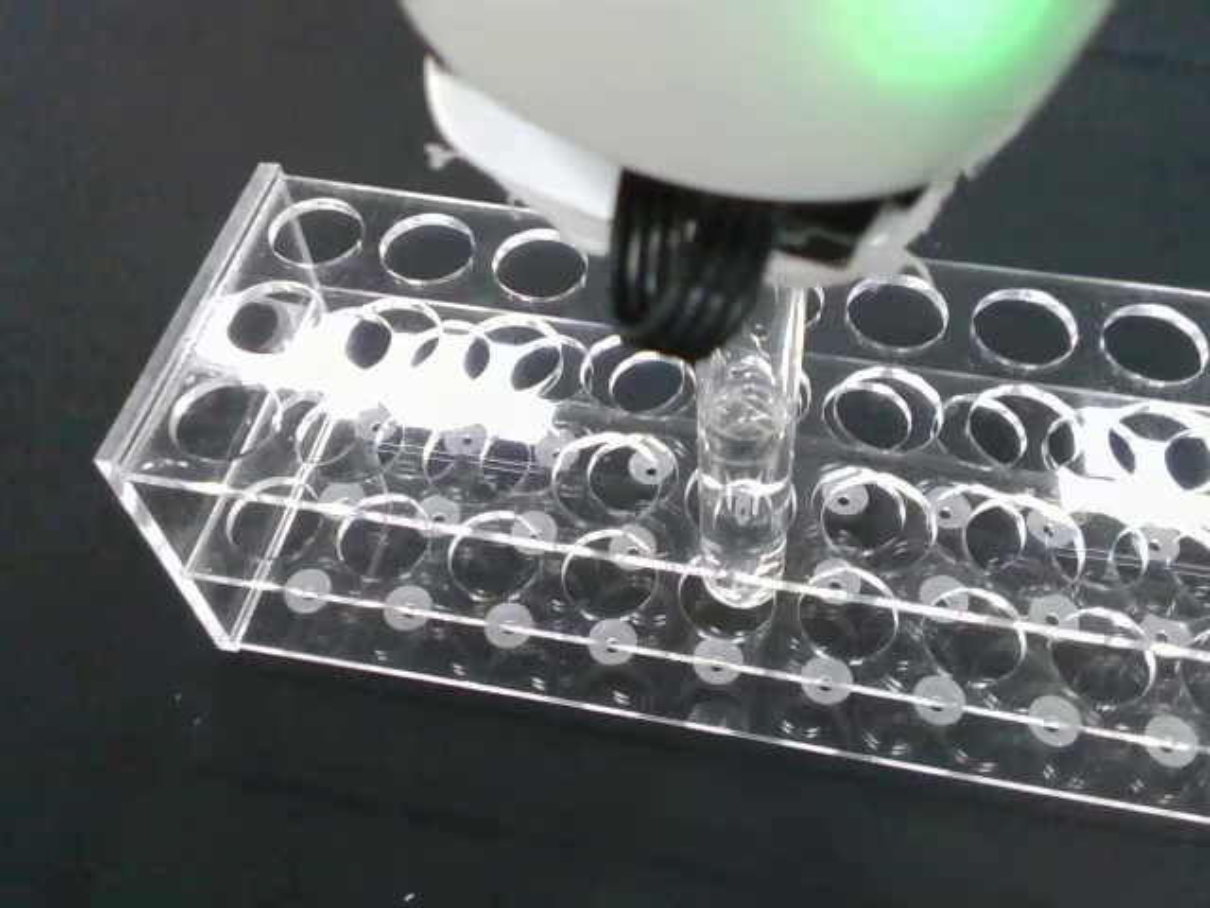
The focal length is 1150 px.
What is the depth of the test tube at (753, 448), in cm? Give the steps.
Actual size ≈ 1.6 cm
Edges: (699, 446), (791, 450)
Apparent size = √((791 - 699)² + (450 - 446)²) = 92 px
Depth = focal length · actual size / apparent size = 1150 · 1.6 / 92 = 20.0 cm
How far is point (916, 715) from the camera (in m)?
0.250
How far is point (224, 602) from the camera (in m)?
0.258
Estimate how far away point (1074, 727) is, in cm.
24.3
